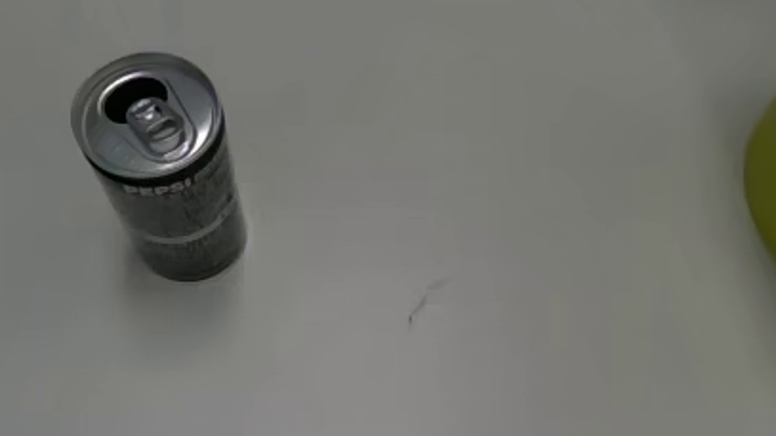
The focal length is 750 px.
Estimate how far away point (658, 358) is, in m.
0.360
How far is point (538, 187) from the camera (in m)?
0.388
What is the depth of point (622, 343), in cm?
36.1
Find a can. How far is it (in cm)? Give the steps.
Location: (159, 143)
Edges: (109, 197), (226, 133)
Size in the image = sqrt((226 - 109)**2 + (197 - 133)**2) = 133 px
Physical size ~ 5.0 cm
Distance = focal length * physical size / size in the image = 750 * 5.0 / 133 = 28.2 cm
